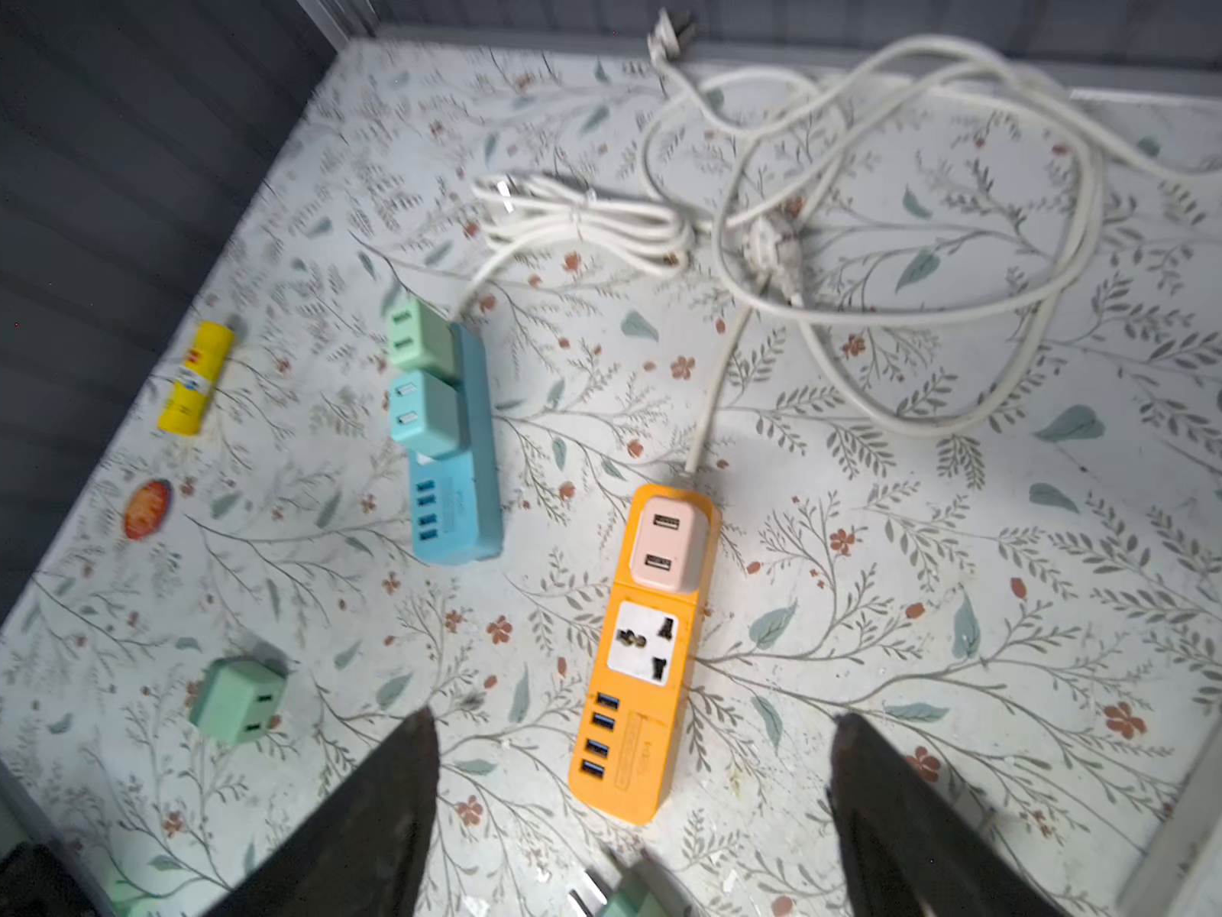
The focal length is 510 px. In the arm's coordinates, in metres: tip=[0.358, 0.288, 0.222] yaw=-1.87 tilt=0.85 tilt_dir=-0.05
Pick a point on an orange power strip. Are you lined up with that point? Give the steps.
Orange power strip: at (624, 756)
Where the gripper would land, going straight down: (736, 677)
Error right in the image ≈ -0.057 m
Error up in the image ≈ -0.033 m
Image right, in the arm's axes = (cos(yaw), sin(yaw)) = (cos(-1.87), sin(-1.87)) = (-0.295, -0.956)
Image up, in the arm's axes = (-sin(yaw), cos(yaw)) = (0.956, -0.295)
Move = error right · image right + error up · image up = -0.057 · (-0.295, -0.956) + (-0.033) · (0.956, -0.295) = (-0.015, 0.064) m
Goal = tip + move = (0.358, 0.288) + (-0.015, 0.064) = (0.343, 0.352) m
Length of the move = √((-0.015)² + 0.064²) = 0.066 m
Lined up (within 0.02 m)? 0.066 ≥ 0.02, so no
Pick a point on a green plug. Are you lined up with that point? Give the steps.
Green plug: at (237, 701)
Where the gripper would land, going straight down: (736, 677)
Error right in the image ≈ -0.326 m
Error up in the image ≈ -0.014 m
Image right, in the arm's axes = (cos(yaw), sin(yaw)) = (cos(-1.87), sin(-1.87)) = (-0.295, -0.956)
Image up, in the arm's axes = (-sin(yaw), cos(yaw)) = (0.956, -0.295)
Move = error right · image right + error up · image up = -0.326 · (-0.295, -0.956) + (-0.014) · (0.956, -0.295) = (0.083, 0.316) m
Goal = tip + move = (0.358, 0.288) + (0.083, 0.316) = (0.441, 0.604) m
Length of the move = √(0.083² + 0.316²) = 0.327 m
Lined up (within 0.02 m)? 0.327 ≥ 0.02, so no
